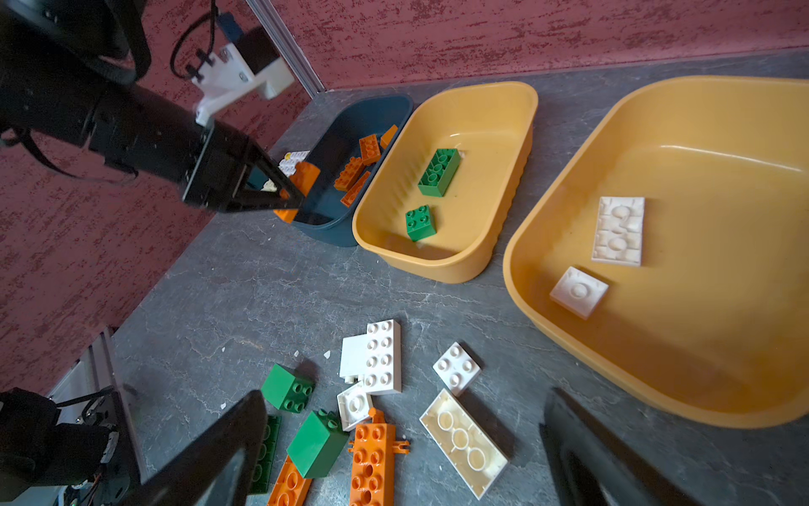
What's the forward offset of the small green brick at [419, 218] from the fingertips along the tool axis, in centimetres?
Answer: 26.1 centimetres
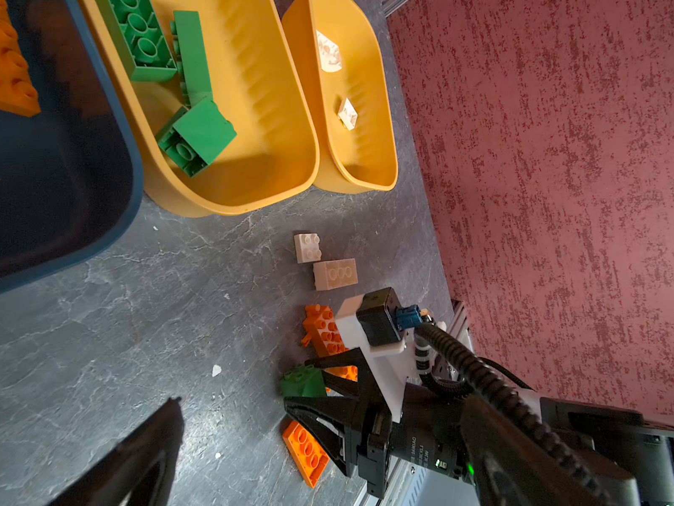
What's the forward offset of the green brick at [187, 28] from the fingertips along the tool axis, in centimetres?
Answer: 21.8 centimetres
